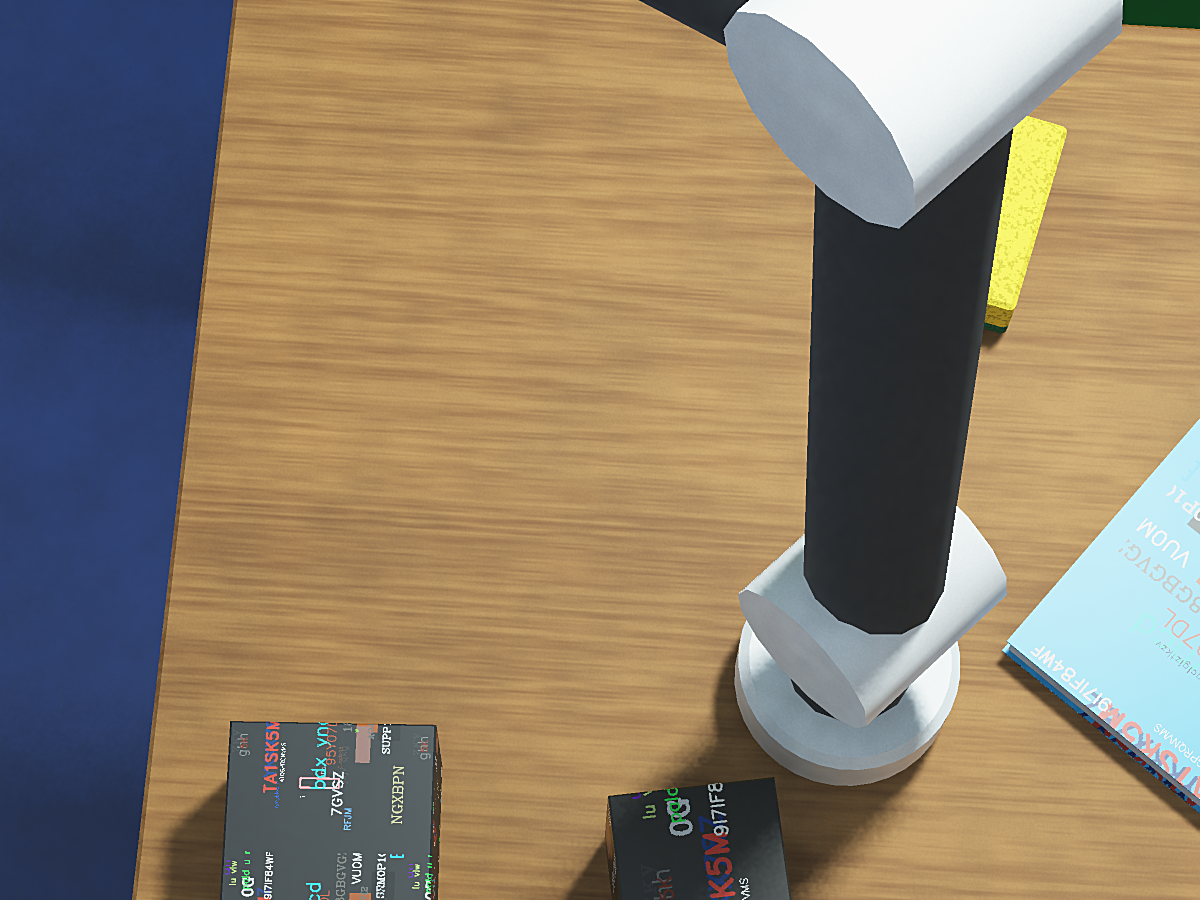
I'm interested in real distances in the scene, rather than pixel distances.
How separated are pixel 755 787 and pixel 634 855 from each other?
5.2cm

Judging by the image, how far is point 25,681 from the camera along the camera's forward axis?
2178 millimetres

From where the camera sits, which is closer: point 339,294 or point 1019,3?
point 1019,3

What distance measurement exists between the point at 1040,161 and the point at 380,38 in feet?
0.950

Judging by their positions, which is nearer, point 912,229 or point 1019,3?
point 1019,3

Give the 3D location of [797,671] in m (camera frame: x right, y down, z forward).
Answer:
(0.073, 0.081, 1.110)

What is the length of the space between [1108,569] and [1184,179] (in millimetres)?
186

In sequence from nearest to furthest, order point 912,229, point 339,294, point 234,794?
point 912,229 → point 234,794 → point 339,294

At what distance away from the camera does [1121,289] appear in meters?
1.276

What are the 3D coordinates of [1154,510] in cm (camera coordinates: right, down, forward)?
(22.6, 2.5, 122.7)

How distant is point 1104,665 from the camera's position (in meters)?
1.205

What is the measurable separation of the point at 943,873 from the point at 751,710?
0.101 m

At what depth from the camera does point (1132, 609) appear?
3.981 feet

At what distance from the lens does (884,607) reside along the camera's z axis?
1043 mm

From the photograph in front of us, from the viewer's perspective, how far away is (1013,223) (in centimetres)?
125.3

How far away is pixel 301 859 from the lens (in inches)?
44.15

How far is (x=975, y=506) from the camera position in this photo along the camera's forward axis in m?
1.242

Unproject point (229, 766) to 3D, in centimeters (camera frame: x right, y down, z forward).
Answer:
(-13.9, 11.9, 113.3)

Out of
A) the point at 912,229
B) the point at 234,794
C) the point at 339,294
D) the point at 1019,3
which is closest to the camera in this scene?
the point at 1019,3

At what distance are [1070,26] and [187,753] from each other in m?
0.595

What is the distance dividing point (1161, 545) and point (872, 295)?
1.420 feet

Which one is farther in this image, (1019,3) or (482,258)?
(482,258)

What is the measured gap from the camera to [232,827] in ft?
3.692
